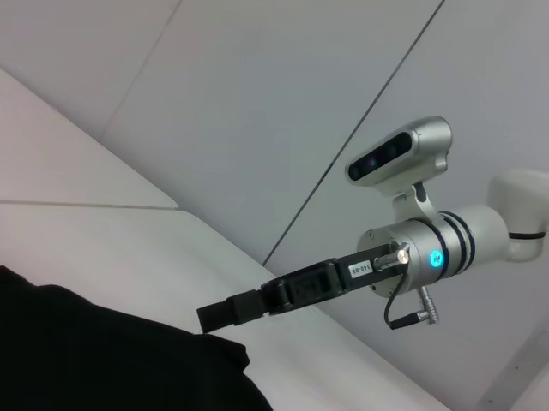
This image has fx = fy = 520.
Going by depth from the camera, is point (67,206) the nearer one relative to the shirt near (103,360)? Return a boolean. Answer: false
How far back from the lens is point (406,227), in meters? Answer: 0.456 m
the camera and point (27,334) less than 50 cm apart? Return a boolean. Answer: true
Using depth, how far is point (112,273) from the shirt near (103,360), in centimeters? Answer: 18.4 cm
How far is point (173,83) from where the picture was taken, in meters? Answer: 0.933 m
